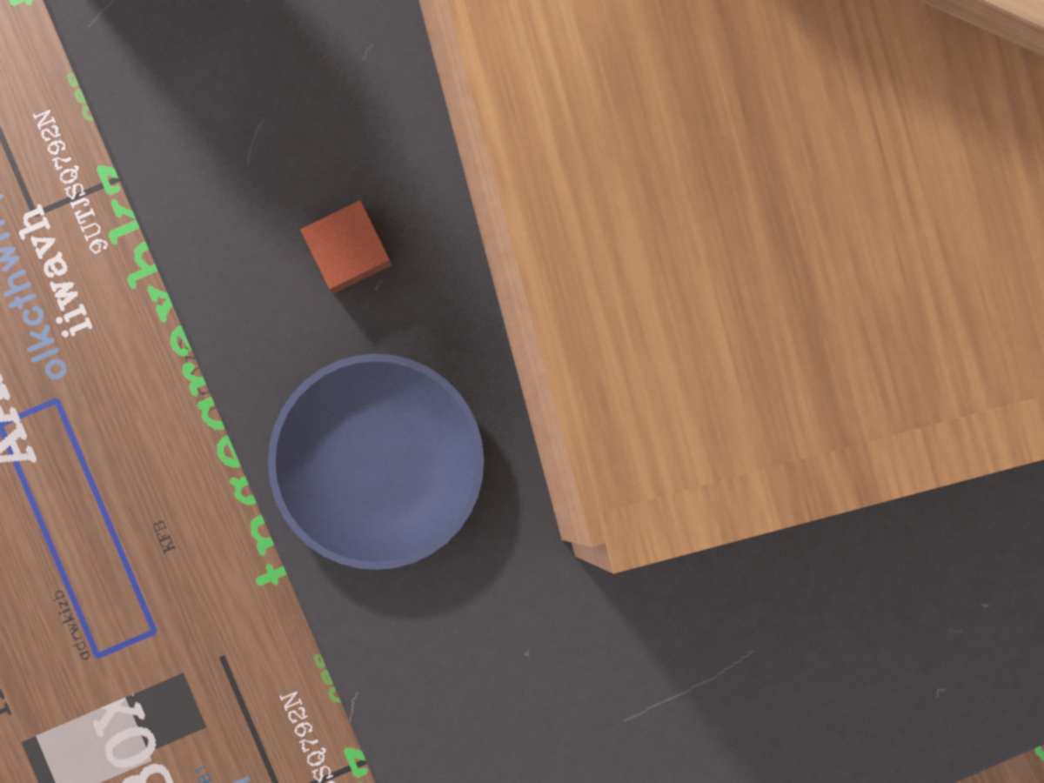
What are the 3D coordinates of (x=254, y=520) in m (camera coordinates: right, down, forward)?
(-0.166, 0.080, 2.036)

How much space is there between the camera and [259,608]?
2034 millimetres

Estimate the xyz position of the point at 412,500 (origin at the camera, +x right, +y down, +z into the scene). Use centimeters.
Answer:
(-4.4, 4.4, 132.2)

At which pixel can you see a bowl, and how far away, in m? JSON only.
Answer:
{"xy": [375, 461], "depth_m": 1.323}

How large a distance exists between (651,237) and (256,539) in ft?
4.061

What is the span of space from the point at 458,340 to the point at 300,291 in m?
0.067

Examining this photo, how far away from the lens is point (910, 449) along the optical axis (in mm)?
818

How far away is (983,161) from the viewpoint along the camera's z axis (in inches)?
32.34

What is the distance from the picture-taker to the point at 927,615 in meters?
1.325

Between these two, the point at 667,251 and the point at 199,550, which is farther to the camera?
the point at 199,550

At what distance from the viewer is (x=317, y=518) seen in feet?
4.314

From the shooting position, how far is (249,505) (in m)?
2.036

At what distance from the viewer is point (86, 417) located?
203.8 cm

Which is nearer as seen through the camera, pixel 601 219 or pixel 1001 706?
pixel 601 219

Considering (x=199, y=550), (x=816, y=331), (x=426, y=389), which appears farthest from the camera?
(x=199, y=550)

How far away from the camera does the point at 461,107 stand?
101.1 cm

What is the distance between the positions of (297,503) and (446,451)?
6.4cm

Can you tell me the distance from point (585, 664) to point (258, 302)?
19.7 centimetres
